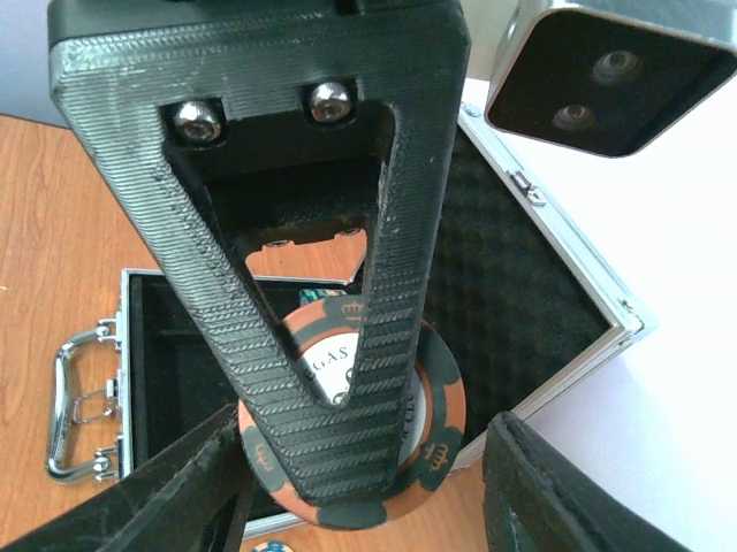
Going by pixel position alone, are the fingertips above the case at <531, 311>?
No.
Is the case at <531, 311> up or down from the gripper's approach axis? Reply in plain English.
To aim directly at the case at <531, 311>, the end effector must shift, in its own frame, down.
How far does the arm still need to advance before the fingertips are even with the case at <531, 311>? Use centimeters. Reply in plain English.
Projected onto the approach axis, the distance from the fingertips to the case at <531, 311> comes to 16.1 cm.
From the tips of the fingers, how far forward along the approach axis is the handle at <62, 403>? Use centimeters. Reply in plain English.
Measured along the approach axis, the fingertips are short of the handle at <62, 403> by 14.5 cm.
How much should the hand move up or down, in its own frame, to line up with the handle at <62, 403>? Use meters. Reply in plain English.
For the arm to point straight at the handle at <62, 403>, its up/down shift in the tool frame is 0.136 m down.
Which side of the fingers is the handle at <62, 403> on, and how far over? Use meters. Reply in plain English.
Compared with the fingertips, the handle at <62, 403> sits off to the side by 0.202 m left.
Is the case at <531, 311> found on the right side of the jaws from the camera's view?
yes
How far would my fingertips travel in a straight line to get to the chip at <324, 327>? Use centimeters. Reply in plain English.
The distance from the fingertips to the chip at <324, 327> is 2.9 cm.
